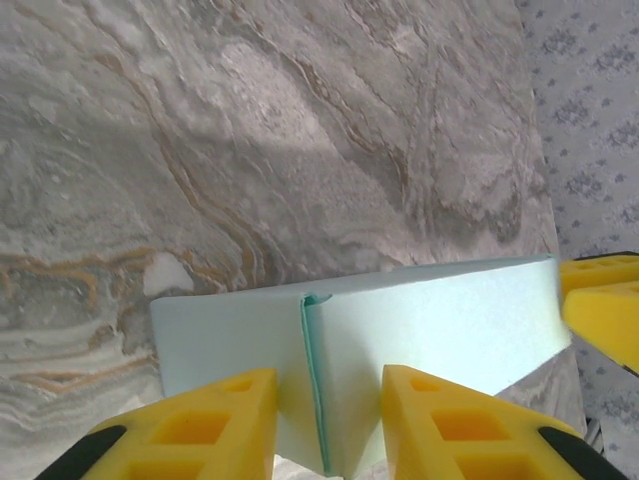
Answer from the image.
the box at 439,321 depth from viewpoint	11.4 cm
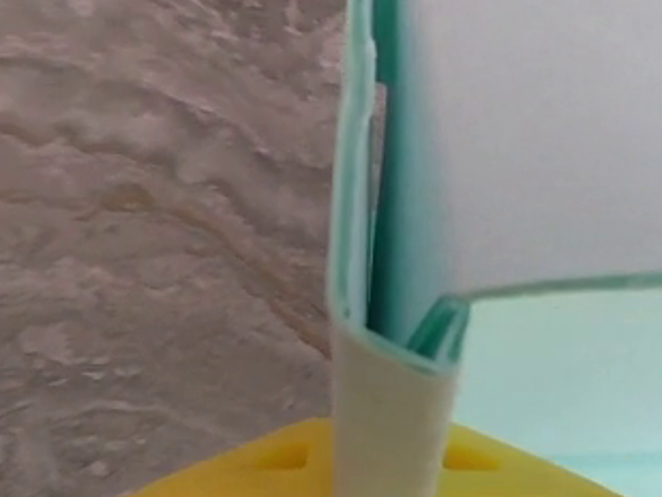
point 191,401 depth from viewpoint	16.2 cm
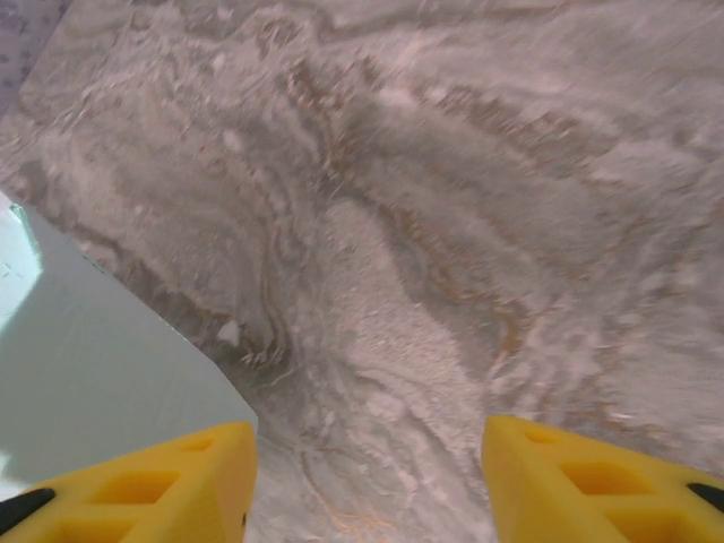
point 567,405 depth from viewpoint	22.8 cm
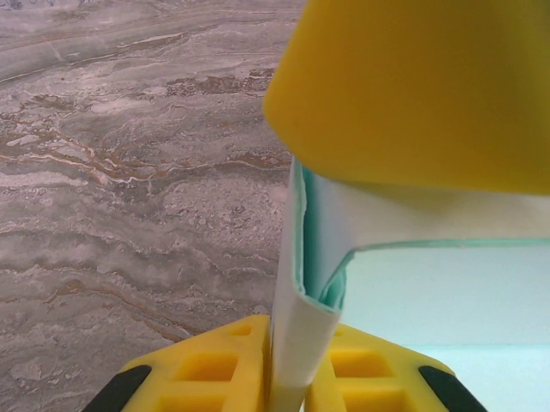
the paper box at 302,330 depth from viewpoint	5.2 cm
